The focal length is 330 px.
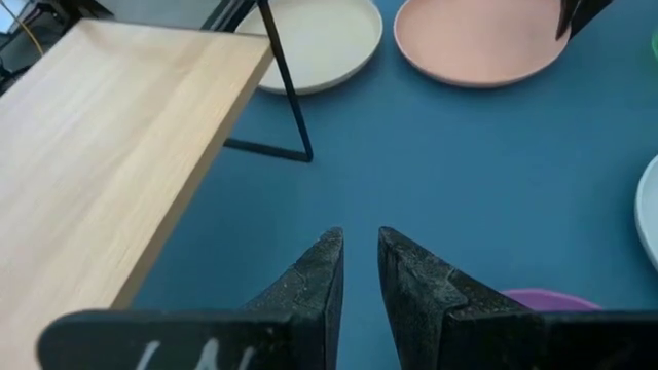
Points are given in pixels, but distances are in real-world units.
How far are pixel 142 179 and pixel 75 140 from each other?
0.072m

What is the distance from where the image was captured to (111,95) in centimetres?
23.9

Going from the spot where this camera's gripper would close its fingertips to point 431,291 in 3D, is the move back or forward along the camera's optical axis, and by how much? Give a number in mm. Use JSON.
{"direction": "back", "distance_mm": 45}

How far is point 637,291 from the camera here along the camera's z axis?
0.252 m

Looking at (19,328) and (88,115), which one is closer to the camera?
(19,328)

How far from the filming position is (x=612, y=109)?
335 millimetres

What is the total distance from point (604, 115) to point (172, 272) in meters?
0.456

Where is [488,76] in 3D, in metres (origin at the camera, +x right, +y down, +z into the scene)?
(0.178, -0.127, 0.374)

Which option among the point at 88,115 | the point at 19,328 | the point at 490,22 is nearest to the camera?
the point at 19,328

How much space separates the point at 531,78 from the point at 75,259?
0.441 meters

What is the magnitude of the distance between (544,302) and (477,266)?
0.053 metres

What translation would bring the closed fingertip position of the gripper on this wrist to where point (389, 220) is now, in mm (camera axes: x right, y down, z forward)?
(44, 11, 202)

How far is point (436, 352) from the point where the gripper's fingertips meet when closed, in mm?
50

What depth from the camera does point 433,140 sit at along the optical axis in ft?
1.145

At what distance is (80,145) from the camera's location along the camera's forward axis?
0.218 meters

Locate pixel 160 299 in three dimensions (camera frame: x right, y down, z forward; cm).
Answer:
(-15.8, 10.3, 30.7)

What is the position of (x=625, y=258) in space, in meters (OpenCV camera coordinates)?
(0.236, 0.056, 0.265)

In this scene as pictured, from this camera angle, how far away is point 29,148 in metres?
0.225

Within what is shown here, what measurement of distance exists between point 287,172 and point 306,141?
1.71 inches

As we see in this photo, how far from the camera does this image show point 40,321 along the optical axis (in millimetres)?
160

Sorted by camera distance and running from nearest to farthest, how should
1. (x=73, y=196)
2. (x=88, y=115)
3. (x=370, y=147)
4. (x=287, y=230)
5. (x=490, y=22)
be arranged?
(x=73, y=196) → (x=88, y=115) → (x=287, y=230) → (x=370, y=147) → (x=490, y=22)

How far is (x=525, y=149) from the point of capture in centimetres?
32.8

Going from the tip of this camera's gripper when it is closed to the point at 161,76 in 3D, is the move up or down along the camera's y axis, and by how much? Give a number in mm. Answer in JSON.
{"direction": "up", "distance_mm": 100}

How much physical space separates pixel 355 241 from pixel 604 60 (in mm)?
347

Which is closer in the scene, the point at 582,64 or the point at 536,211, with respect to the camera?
the point at 536,211

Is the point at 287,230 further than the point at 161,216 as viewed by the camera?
Yes

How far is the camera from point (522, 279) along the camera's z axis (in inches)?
10.57
